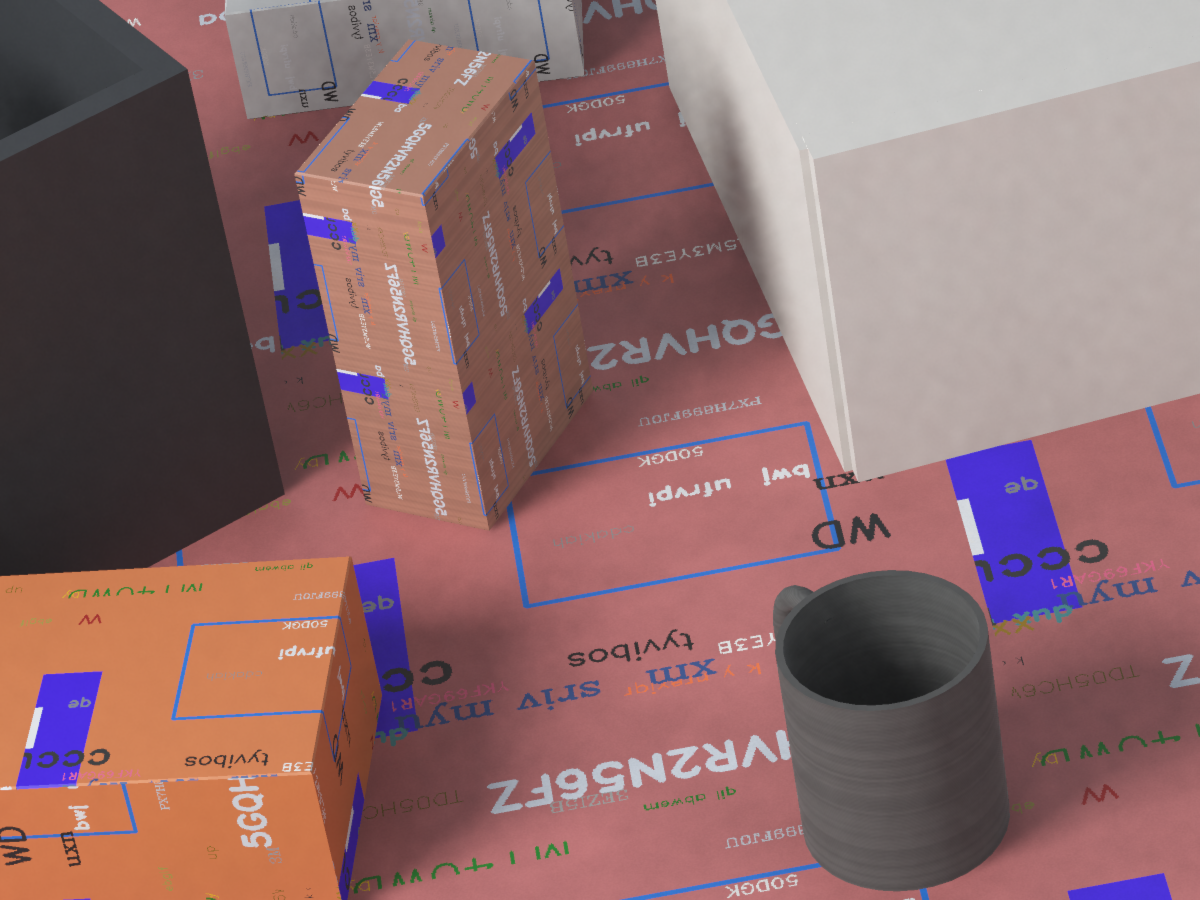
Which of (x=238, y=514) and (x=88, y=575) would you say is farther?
(x=238, y=514)

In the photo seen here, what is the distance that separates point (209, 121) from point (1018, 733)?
1.969ft

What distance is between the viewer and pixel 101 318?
6.810ft

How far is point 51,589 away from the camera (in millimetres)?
2030

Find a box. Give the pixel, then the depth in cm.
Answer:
[446, 282], 206.3 cm

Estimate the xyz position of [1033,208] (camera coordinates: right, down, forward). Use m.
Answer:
(0.175, -0.097, 2.068)

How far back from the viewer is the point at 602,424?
218.5cm

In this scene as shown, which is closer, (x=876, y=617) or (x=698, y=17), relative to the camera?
(x=876, y=617)

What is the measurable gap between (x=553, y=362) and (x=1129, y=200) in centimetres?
25.8

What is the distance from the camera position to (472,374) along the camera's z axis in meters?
2.098

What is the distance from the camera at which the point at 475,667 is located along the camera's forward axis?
6.798 ft

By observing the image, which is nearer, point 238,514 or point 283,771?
point 283,771

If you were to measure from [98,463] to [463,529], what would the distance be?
0.510 ft

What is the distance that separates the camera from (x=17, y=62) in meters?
2.172

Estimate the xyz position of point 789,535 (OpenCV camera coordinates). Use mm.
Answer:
(78, 35, 2110)

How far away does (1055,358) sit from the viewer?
211.6 centimetres

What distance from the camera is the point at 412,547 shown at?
213.8 centimetres

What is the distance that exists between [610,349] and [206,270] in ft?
0.696
